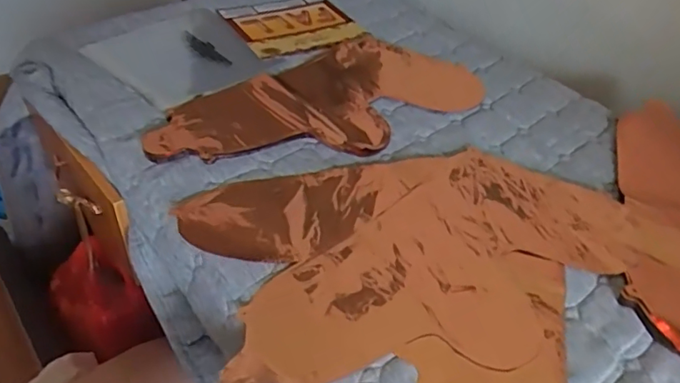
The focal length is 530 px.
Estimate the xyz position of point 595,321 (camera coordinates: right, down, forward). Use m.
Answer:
(0.234, 0.119, 0.486)

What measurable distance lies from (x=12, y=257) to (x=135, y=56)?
15.79 inches

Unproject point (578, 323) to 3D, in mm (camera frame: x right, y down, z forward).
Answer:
(218, 120, 484)

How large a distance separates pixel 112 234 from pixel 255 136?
9.72 inches

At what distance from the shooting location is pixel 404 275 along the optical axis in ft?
1.643

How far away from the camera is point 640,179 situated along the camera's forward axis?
0.625m

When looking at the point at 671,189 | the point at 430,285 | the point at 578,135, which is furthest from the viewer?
the point at 578,135

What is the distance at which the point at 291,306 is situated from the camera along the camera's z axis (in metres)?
0.474

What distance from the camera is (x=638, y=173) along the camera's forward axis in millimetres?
635

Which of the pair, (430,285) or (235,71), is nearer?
(430,285)

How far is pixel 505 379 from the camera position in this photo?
0.436 metres

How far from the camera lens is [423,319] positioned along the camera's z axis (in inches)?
18.37

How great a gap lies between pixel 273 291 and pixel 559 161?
1.298ft

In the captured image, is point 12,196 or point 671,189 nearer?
point 671,189

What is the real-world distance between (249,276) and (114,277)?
1.373 feet

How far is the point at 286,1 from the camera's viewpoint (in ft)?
2.809

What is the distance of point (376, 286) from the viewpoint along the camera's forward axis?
48.3 cm

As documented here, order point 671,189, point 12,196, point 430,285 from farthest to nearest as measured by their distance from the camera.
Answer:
point 12,196, point 671,189, point 430,285

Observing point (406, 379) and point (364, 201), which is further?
point (364, 201)

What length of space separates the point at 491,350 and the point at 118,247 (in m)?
0.497

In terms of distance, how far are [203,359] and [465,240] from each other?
0.315 meters

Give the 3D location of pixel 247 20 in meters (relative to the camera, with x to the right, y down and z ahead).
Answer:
(-0.140, -0.260, 0.801)

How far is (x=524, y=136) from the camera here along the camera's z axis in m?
0.684
